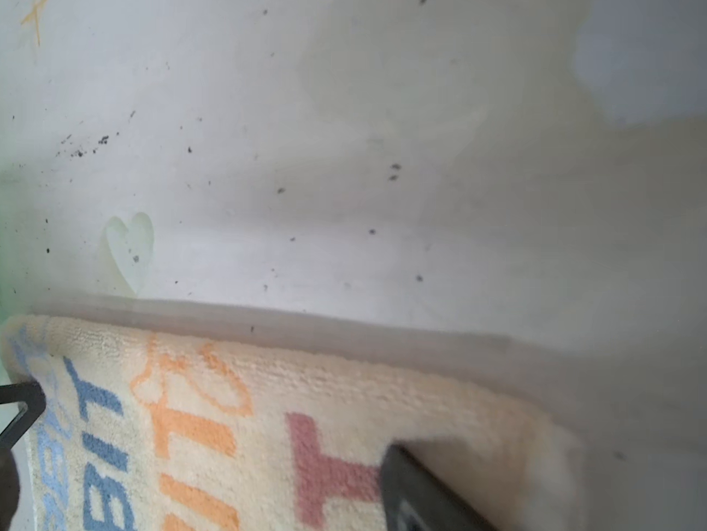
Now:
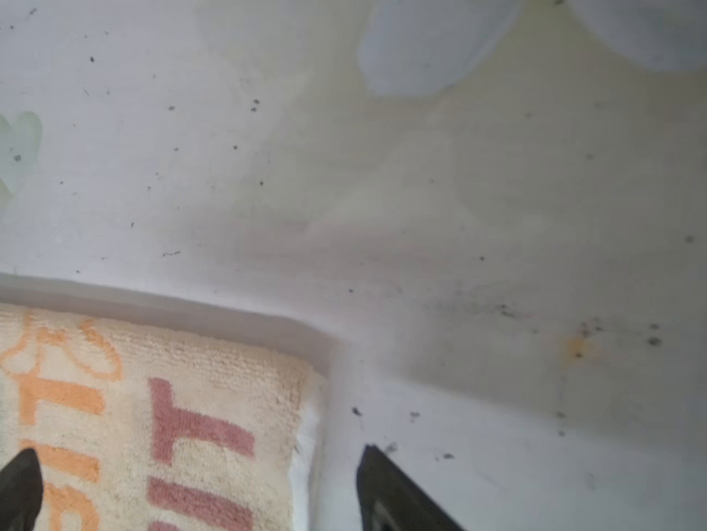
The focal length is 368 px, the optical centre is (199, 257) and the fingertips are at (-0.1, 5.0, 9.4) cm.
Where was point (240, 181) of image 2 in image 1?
[385, 276]
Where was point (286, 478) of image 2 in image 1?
out of view
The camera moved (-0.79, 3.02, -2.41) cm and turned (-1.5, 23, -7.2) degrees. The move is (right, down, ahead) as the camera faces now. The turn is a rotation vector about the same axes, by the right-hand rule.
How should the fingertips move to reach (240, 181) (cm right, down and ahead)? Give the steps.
Same point in image 1: (385, 276)
Lens distortion: small
Corrected for the turn = (385, 276) rotated by (1.5, -23, 7.2) degrees = (221, 277)
Parallax in y = 277 − 181 = 96 px
Pixels from centre = 277 − 257 = 20 px
Depth = (focal length × move down − pixels from centre × move ahead) ÷ parallax = (368 × 3.02 − 20 × (-2.41)) ÷ 96 = (1111.36 − (-48.2)) ÷ 96 = 1159.56 ÷ 96 = 12.1 cm
Right of the camera ≈ 1.3 cm
Down from the camera ≈ -2.3 cm
From the fingertips = (right, down, depth) − fingertips = (1.3, -2.3, 12.1) − (-0.1, 5.0, 9.4) = (1.4, -7.3, 2.7) cm
Is that point where the fingertips would close? no
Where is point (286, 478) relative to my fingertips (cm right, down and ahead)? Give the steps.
Same point in image 1: out of view, so can't triangulate
Depth by eye ≈ 12.2 cm
Right of the camera ≈ 2.9 cm
Down from the camera ≈ 6.8 cm
From the fingertips = (right, down, depth) − fingertips = (2.9, 6.8, 12.2) − (-0.1, 5.0, 9.4) = (3.0, 1.8, 2.8) cm
Is that point where the fingertips would close? no
